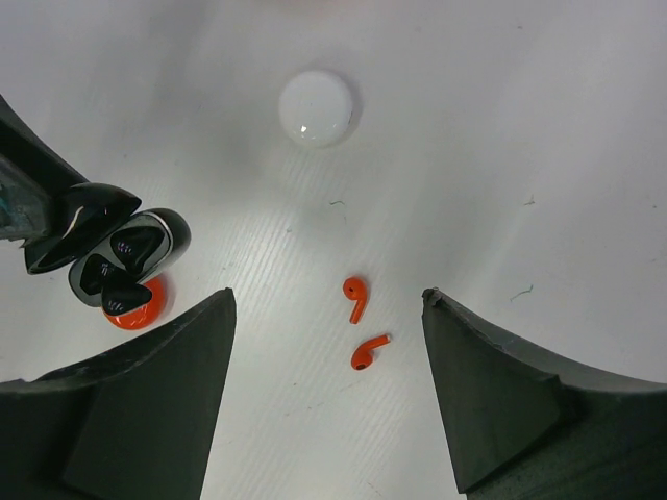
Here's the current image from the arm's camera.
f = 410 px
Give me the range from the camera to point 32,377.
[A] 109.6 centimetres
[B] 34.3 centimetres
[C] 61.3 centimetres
[B] 34.3 centimetres
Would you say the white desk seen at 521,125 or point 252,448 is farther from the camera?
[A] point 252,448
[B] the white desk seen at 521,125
[A] point 252,448
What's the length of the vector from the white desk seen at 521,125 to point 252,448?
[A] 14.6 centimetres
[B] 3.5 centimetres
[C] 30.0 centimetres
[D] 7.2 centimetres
[C] 30.0 centimetres
